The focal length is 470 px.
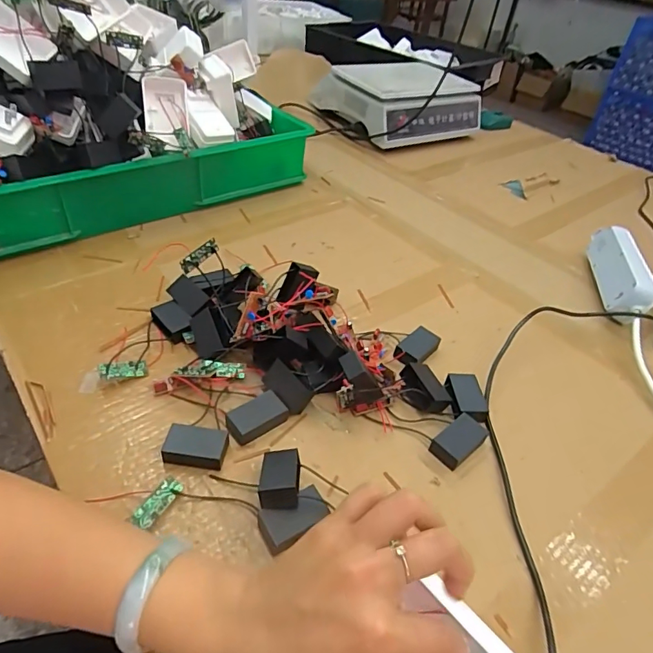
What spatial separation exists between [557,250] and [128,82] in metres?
0.661

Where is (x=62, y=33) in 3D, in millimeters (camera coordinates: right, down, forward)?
(-294, -326, 519)

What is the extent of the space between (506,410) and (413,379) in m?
0.095

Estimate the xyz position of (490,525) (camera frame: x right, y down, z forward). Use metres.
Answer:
(0.132, 0.160, 0.375)

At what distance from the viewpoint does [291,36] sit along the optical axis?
1449 millimetres

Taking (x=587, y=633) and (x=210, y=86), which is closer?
(x=587, y=633)

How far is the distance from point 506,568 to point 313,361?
24.0cm

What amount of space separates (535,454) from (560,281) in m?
0.316

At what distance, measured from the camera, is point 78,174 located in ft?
1.837

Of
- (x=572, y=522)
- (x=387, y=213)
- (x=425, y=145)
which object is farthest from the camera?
(x=425, y=145)

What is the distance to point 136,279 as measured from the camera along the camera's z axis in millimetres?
567

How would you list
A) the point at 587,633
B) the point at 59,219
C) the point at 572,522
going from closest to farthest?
the point at 587,633
the point at 572,522
the point at 59,219

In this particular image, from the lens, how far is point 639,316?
0.557 meters

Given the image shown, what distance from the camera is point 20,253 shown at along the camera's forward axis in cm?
56.4

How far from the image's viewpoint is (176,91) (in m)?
0.629

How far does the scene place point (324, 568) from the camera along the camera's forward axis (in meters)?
0.234

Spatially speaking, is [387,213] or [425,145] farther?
[425,145]

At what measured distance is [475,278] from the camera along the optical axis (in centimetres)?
63.2

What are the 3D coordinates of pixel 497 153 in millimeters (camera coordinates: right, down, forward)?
(385, -390, 1052)

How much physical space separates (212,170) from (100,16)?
0.224 meters

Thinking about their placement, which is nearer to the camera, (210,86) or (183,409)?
(183,409)

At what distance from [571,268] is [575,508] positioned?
1.332 feet

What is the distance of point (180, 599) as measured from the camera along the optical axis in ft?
0.800
